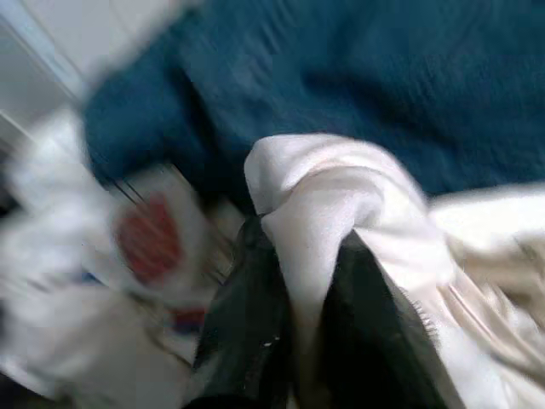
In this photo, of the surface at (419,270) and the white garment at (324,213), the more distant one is the surface at (419,270).
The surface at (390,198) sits 10 centimetres from the camera.
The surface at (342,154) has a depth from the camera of 9 centimetres.
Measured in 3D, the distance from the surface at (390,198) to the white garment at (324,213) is 4 centimetres.
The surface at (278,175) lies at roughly 9 centimetres from the camera.
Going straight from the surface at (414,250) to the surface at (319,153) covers 4 centimetres.
